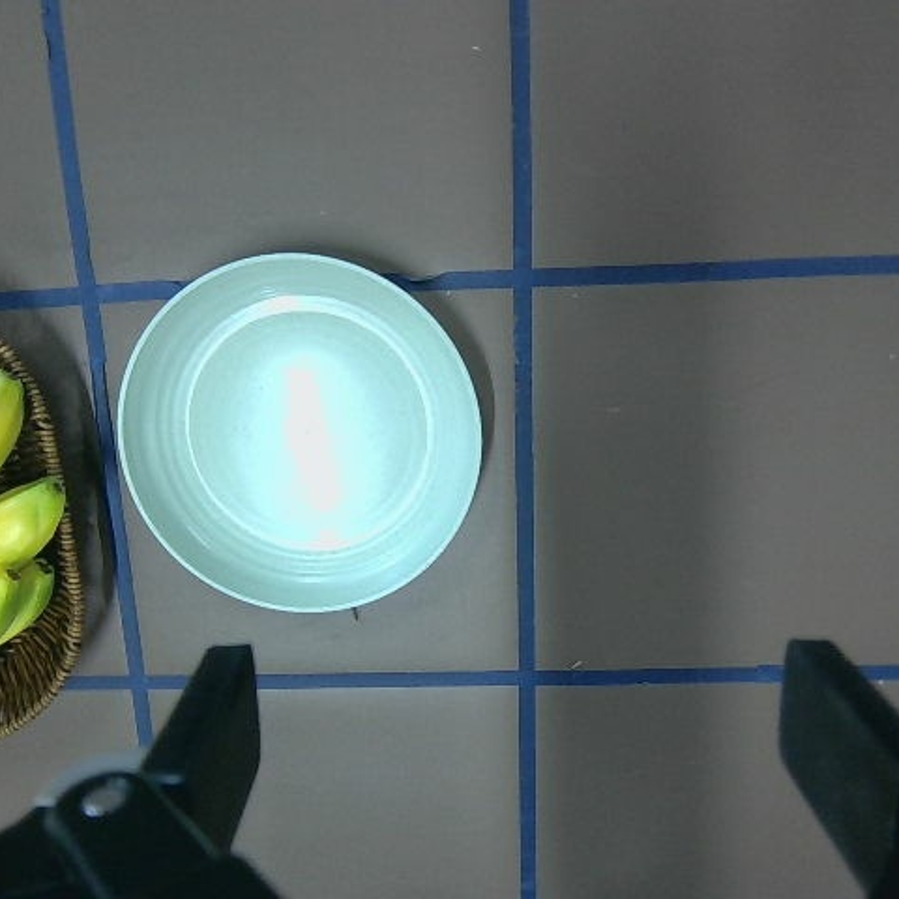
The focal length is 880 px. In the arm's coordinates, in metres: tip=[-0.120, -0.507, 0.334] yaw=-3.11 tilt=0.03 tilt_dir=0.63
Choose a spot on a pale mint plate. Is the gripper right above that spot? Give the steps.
Pale mint plate: pixel (300, 426)
Where the gripper would land: (504, 384)
Gap right in the image: about -0.113 m
Gap up in the image: about -0.020 m
Image right, in the arm's axes = (cos(yaw), sin(yaw)) = (cos(-3.11), sin(-3.11)) = (-1.000, -0.032)
Image up, in the arm's axes = (-sin(yaw), cos(yaw)) = (0.032, -1.000)
Move = gap right * image right + gap up * image up = -0.113 * (-1.000, -0.032) + (-0.020) * (0.032, -1.000) = (0.112, 0.024) m
Goal = tip + move = (-0.120, -0.507) + (0.112, 0.024) = (-0.008, -0.483) m
Length of the move = sqrt(0.112^2 + 0.024^2) = 0.115 m
Lined up (within 0.02 m)? 0.115 >= 0.02, so no
